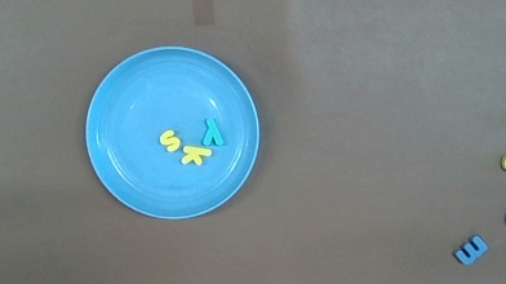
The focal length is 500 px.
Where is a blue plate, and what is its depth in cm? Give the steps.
Location: (169, 88)
Opposite edges: (111, 71), (232, 193)
Span in pixels = √((232 − 111)² + (193 − 71)²) = 172 px
Actual span ≈ 19.6 cm
Depth = focal length × actual span ÷ span in pixels = 500 × 19.6 ÷ 172 = 57.0 cm
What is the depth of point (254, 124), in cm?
57.9
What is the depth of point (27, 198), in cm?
60.2
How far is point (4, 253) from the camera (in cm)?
61.0
